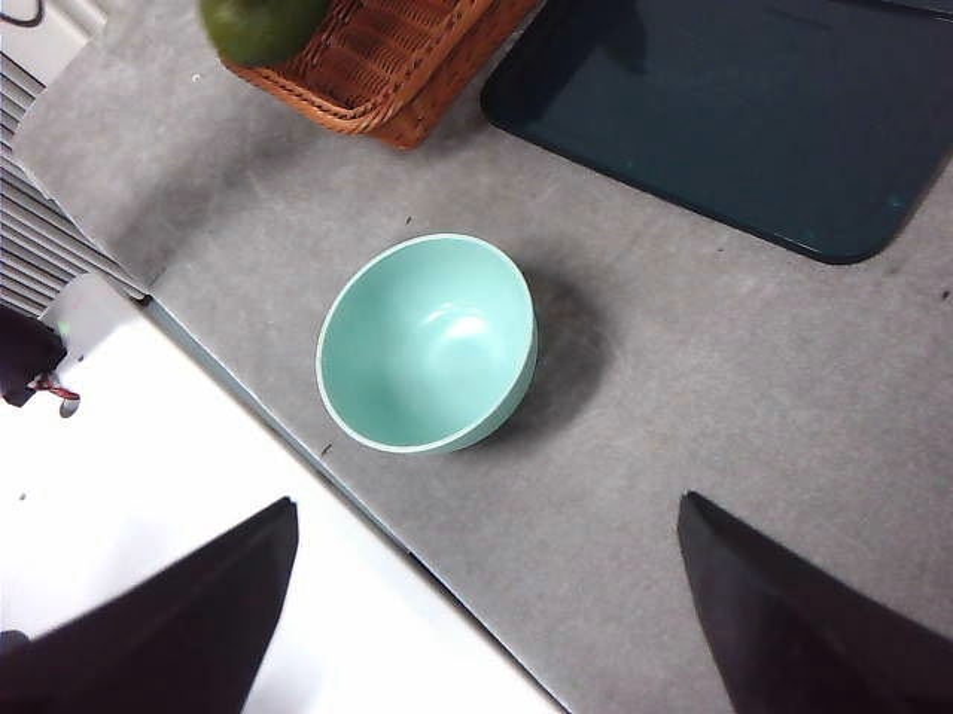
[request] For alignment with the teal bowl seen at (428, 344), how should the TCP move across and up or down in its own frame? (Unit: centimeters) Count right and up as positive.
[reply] [-3.6, -6.4]
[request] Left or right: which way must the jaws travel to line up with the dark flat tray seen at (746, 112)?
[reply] right
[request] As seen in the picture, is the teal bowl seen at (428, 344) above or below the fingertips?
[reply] above
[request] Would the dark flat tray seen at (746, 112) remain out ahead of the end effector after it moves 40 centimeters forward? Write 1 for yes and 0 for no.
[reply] 0
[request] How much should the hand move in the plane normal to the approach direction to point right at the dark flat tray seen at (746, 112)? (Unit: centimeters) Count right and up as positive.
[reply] [14.4, 6.2]
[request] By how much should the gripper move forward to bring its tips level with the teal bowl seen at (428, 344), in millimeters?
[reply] 264
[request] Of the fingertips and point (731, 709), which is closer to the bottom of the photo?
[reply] point (731, 709)
